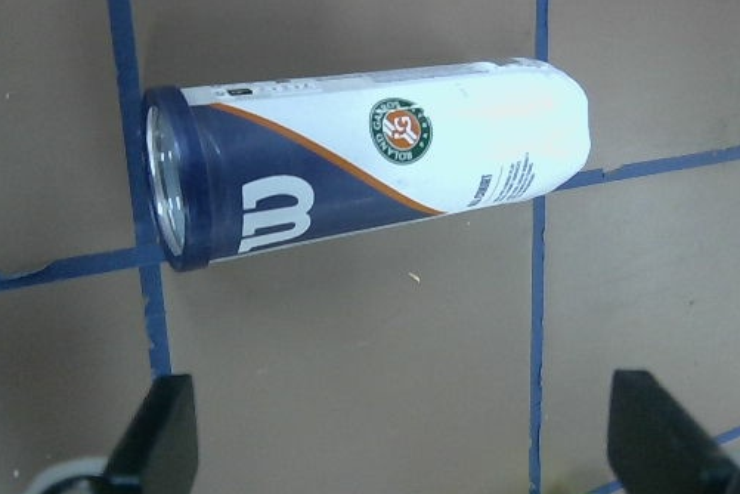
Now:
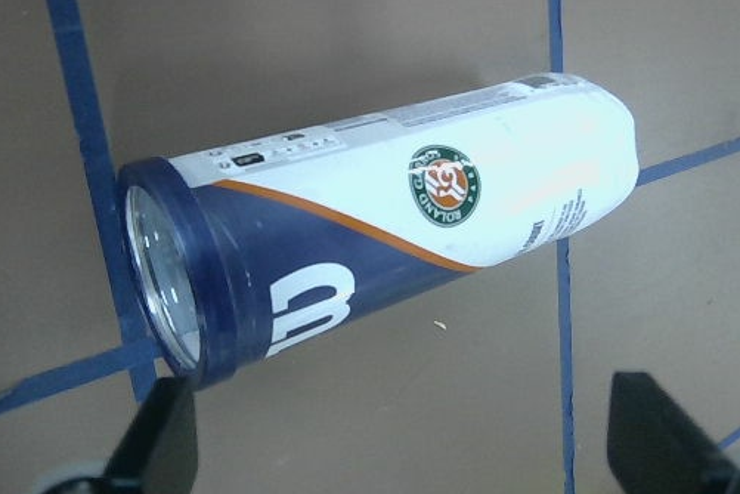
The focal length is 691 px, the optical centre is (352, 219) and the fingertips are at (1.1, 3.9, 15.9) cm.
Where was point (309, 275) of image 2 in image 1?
[275, 184]
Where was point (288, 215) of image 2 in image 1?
[264, 134]
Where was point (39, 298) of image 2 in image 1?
[74, 196]
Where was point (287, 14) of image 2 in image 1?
out of view
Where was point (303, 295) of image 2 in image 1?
[269, 198]
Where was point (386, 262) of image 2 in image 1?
[343, 186]
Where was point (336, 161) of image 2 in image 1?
[309, 100]
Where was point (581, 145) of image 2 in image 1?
[531, 115]
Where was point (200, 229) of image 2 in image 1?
[192, 138]
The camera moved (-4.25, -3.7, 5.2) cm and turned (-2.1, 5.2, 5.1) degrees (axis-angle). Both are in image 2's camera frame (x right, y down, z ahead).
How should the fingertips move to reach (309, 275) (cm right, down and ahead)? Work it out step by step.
Same point in image 1: (275, 184)
Lens distortion: small
Corrected for the turn = (275, 184) rotated by (2.1, -5.2, -5.1) degrees = (206, 168)
Shift in y = 168 − 275 = -107 px
Pixels from centre = 168 − 219 = -51 px
Depth = (focal length × move down − pixels from centre × move ahead) ÷ shift = (691 × (-3.7) − (-51) × 5.2) ÷ (-107) = (-2556.7 − (-265.2)) ÷ (-107) = -2291.5 ÷ (-107) = 21.4 cm
Right of the camera = (x − centre x) × depth ÷ focal length = (309 − 352) × 21.4 ÷ 691 = -1.3 cm
Down from the camera = (y − centre y) × depth ÷ focal length = (275 − 219) × 21.4 ÷ 691 = 1.7 cm
Offset = (right, down, depth) − fingertips = (-1.3, 1.7, 21.4) − (1.1, 3.9, 15.9) = (-2.4, -2.2, 5.5) cm
Between the fingers? no
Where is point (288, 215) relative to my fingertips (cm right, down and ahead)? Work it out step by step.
Same point in image 1: (264, 134)
Lens distortion: small
Corrected for the turn = (264, 134) rotated by (2.1, -5.2, -5.1) degrees = (190, 118)
Shift in x = 190 − 288 = -98 px
Pixels from centre = 190 − 352 = -162 px
Depth = (focal length × move right − pixels from centre × move ahead) ÷ shift = (691 × (-4.25) − (-162) × 5.2) ÷ (-98) = (-2936.75 − (-842.4)) ÷ (-98) = -2094.35 ÷ (-98) = 21.4 cm
Right of the camera = (x − centre x) × depth ÷ focal length = (288 − 352) × 21.4 ÷ 691 = -2.0 cm
Down from the camera = (y − centre y) × depth ÷ focal length = (215 − 219) × 21.4 ÷ 691 = -0.1 cm
Offset = (right, down, depth) − fingertips = (-2.0, -0.1, 21.4) − (1.1, 3.9, 15.9) = (-3.1, -4.0, 5.5) cm
Between the fingers? no
